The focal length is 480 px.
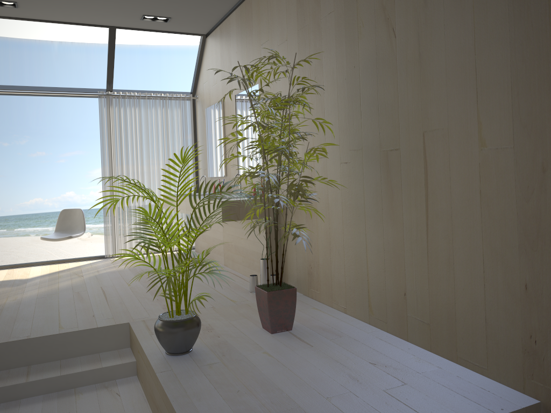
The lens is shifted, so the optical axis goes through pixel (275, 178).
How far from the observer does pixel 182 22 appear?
544 centimetres

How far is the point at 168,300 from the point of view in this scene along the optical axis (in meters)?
3.81

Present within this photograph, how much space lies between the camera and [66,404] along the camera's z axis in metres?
2.67

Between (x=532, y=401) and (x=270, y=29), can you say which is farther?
(x=270, y=29)

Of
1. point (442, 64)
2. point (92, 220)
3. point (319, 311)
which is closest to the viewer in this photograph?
point (442, 64)

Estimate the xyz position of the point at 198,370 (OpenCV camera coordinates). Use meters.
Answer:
(-0.39, 0.97, 2.41)

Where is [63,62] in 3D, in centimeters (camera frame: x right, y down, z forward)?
(-680, -370, 1526)

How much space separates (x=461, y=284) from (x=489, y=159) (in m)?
0.63

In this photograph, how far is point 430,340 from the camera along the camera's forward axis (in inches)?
99.6

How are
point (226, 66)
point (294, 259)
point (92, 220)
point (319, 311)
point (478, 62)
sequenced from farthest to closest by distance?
point (92, 220) > point (226, 66) > point (294, 259) > point (319, 311) > point (478, 62)

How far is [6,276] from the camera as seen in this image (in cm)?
513

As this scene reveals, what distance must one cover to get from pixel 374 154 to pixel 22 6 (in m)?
3.96

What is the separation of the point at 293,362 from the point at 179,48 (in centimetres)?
1515

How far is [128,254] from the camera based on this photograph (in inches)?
99.9

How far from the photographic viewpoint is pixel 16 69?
1472 cm

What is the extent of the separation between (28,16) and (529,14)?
16.1 ft

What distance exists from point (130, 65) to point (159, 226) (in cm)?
1458

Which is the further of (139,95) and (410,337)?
(139,95)

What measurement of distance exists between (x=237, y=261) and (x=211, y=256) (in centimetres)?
93

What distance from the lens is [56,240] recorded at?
17.1 ft

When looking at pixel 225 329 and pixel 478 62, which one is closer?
pixel 478 62

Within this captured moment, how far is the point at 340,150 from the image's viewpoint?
128 inches

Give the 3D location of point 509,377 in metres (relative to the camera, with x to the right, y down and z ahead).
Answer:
(1.03, 0.87, 2.08)
